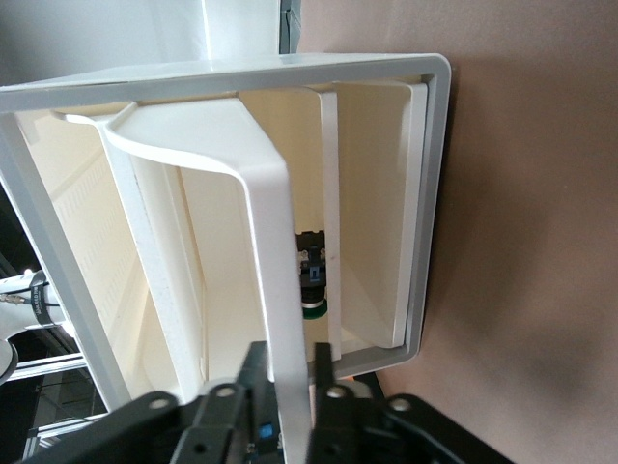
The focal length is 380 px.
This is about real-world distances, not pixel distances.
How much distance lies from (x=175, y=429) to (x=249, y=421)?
0.028 meters

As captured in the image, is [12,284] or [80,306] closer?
[80,306]

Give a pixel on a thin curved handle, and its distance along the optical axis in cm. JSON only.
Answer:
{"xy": [262, 203], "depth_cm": 11.5}

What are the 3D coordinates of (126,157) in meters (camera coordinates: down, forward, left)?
(-0.046, 0.215, 0.108)

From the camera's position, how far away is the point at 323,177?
282mm

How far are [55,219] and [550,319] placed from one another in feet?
1.041

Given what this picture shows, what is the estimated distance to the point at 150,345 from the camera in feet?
1.311

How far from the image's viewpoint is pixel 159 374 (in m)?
0.370

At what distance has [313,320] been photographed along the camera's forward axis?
1.191 ft

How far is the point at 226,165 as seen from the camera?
0.113 metres

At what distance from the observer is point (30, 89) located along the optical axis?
0.670 ft

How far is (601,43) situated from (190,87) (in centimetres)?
20.8

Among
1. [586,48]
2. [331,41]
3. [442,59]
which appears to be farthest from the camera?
[331,41]

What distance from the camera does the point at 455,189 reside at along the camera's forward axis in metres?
0.286

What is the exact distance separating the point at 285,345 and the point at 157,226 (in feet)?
0.506

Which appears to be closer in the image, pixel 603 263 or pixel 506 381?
pixel 603 263

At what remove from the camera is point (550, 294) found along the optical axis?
8.27 inches

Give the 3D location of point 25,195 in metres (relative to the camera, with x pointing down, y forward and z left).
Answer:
(-0.025, 0.226, 0.175)
